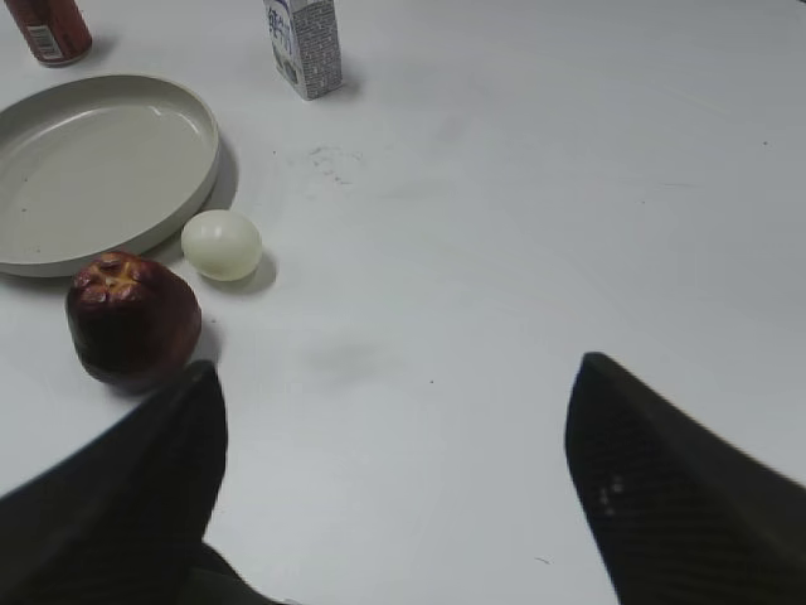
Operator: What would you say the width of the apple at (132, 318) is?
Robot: 7 centimeters
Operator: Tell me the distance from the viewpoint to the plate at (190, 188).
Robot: 45 centimeters
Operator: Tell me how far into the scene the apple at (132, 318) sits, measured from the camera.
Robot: 31 centimeters
